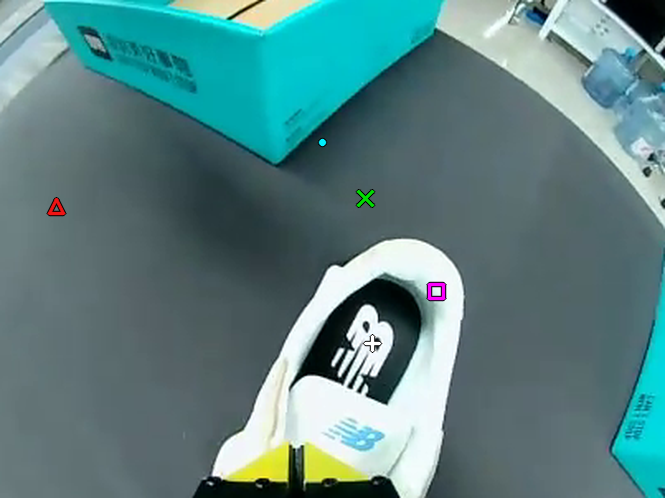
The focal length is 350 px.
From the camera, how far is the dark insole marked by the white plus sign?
208 millimeters
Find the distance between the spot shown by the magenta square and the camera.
159 millimeters
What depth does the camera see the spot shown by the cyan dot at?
307 millimeters
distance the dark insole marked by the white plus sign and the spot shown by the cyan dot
187 millimeters
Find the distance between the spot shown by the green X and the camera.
289 millimeters
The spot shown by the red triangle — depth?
275 millimeters
